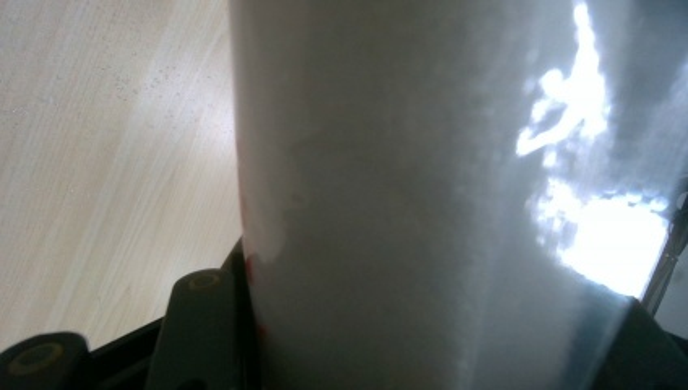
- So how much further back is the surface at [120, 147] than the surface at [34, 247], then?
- 3.2 centimetres
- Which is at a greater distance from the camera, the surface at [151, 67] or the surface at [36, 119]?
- the surface at [151, 67]
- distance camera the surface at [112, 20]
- 17.6 centimetres
